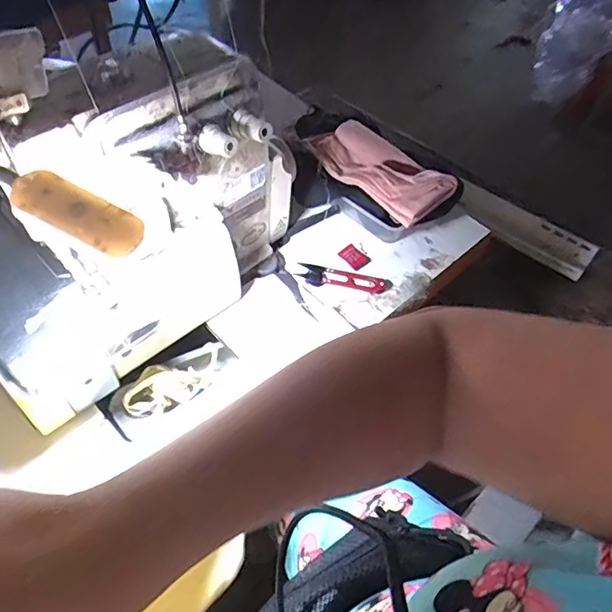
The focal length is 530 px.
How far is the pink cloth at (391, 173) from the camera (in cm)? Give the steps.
Opposite edges: (311, 137), (436, 208)
True span ≈ 17.1 cm
Apparent span = √((436 - 311)² + (208 - 137)²) = 144 px
Depth = focal length · true span / apparent span = 530 · 17.1 / 144 = 62.9 cm
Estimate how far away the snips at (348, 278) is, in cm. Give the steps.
Opposite edges: (296, 272), (386, 290)
True span ≈ 10.3 cm
Apparent span = √((386 - 296)² + (290 - 272)²) = 92 px
Depth = focal length · true span / apparent span = 530 · 10.3 / 92 = 59.3 cm
